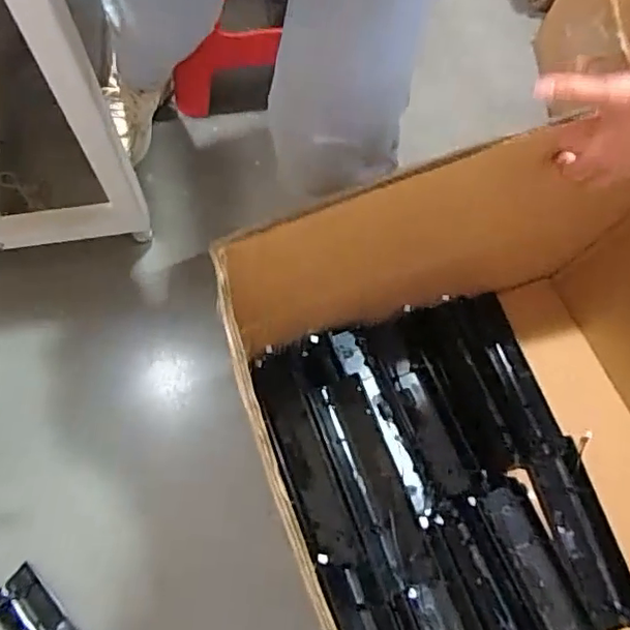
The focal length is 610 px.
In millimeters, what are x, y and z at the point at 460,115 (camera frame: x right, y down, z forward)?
(293, -416, 1251)

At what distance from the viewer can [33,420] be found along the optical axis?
92.8 cm

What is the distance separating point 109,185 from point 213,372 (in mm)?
356

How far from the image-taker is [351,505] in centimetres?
77.5

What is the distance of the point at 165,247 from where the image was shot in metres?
1.019

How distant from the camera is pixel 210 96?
1063mm

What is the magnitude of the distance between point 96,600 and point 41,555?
101 millimetres

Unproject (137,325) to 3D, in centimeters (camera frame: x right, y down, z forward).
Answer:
(-30.0, 1.4, 99.0)

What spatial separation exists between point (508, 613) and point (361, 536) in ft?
0.787

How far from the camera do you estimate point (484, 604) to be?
2.782 feet

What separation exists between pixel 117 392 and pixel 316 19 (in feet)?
2.254

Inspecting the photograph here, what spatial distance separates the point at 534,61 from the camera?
4.026 ft

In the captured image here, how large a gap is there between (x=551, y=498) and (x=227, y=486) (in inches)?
18.81

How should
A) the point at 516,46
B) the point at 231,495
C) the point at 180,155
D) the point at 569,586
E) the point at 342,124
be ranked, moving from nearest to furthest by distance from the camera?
the point at 342,124, the point at 569,586, the point at 231,495, the point at 180,155, the point at 516,46

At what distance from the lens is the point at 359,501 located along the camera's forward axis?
2.545 ft

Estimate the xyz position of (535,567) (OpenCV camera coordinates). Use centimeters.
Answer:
(28.2, 32.6, 85.9)

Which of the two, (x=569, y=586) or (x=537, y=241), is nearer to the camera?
(x=569, y=586)

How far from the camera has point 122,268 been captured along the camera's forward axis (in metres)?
0.995

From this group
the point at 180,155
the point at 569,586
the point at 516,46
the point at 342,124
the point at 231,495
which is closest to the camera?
the point at 342,124

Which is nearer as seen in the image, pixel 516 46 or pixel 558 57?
pixel 558 57

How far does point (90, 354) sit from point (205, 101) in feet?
1.609

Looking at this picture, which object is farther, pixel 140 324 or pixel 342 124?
pixel 140 324

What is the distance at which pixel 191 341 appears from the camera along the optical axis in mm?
1007
